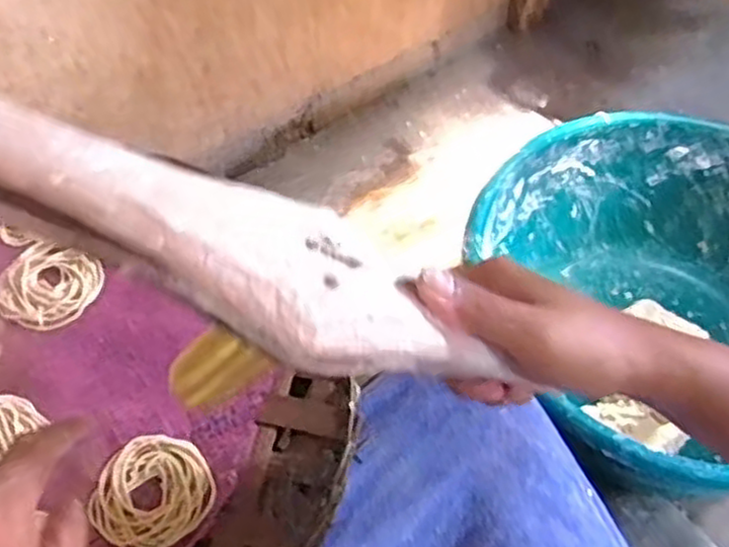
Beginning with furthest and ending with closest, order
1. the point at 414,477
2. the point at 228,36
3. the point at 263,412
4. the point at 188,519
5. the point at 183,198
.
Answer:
1. the point at 228,36
2. the point at 414,477
3. the point at 263,412
4. the point at 188,519
5. the point at 183,198

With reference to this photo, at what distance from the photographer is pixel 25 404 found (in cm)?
48.4

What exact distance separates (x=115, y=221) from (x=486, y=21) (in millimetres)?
991

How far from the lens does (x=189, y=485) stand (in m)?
0.444

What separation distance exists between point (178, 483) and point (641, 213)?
684mm

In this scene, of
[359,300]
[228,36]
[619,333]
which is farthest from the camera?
[228,36]

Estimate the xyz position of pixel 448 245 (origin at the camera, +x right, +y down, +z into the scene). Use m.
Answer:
(0.102, -0.033, 0.913)

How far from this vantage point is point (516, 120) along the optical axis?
42.80 inches

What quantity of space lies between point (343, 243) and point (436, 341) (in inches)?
2.30

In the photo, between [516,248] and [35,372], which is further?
[516,248]

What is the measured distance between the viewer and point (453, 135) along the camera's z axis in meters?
1.070

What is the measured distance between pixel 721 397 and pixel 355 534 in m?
0.277

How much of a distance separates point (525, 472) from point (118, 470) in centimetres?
28.3

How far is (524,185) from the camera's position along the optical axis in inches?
32.83

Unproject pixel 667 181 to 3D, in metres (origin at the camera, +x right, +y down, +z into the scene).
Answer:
(0.360, -0.108, 0.893)

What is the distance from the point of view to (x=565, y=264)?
3.037 feet

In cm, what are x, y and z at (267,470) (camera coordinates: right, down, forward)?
(-6.0, 12.2, 45.9)

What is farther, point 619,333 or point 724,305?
point 724,305

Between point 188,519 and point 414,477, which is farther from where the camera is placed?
point 414,477

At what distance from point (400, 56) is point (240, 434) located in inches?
29.06

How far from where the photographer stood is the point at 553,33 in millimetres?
1176

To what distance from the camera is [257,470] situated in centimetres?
45.9

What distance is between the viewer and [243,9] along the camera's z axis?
854 millimetres
